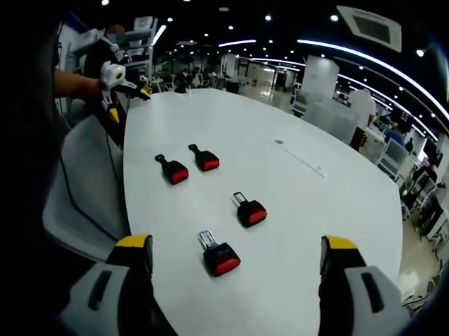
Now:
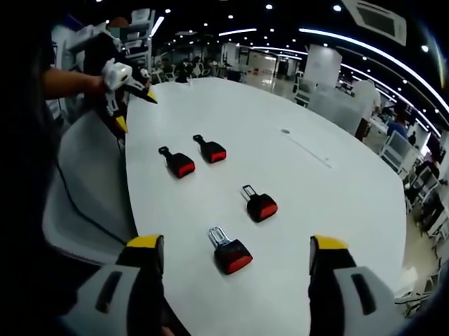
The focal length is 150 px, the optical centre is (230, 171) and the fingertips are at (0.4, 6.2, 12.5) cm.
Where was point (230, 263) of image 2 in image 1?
[218, 265]
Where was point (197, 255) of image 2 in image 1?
[187, 256]
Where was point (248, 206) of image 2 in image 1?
[238, 212]
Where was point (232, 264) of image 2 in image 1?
[220, 266]
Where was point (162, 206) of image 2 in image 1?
[156, 210]
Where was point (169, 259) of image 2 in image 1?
[158, 258]
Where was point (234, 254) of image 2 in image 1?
[222, 256]
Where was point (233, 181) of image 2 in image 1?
[224, 188]
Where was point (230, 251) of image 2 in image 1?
[218, 253]
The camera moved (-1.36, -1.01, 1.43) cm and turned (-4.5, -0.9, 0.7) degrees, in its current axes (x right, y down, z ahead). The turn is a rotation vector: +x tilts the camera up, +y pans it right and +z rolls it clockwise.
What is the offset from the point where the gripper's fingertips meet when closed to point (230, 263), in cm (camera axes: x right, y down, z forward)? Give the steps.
Same point in image 1: (218, 265)
Lens distortion: large, but it mostly cancels out here
Corrected for the turn = (218, 265) rotated by (4.5, 0.9, -0.7) degrees = (222, 249)
Disparity in y = 249 − 263 = -14 px
Pixels from centre = 249 − 171 = 78 px
Depth = (focal length × move down − pixels from centre × move ahead) ÷ disparity = (150 × (-1.01) − 78 × 1.43) ÷ (-14) = (-151.5 − 111.54) ÷ (-14) = -263.04 ÷ (-14) = 18.8 cm
Right of the camera ≈ 0.1 cm
Down from the camera ≈ 13.4 cm
Offset = (right, down, depth) − fingertips = (0.1, 13.4, 18.8) − (0.4, 6.2, 12.5) = (-0.3, 7.2, 6.3) cm
Between the fingers? no
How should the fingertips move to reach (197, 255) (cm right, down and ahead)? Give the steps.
Same point in image 1: (187, 256)
Lens distortion: too large to triangulate
Depth by eye ≈ 22.1 cm
Right of the camera ≈ -5.4 cm
Down from the camera ≈ 14.2 cm
Offset = (right, down, depth) − fingertips = (-5.4, 14.2, 22.1) − (0.4, 6.2, 12.5) = (-5.8, 8.0, 9.6) cm
Between the fingers? no
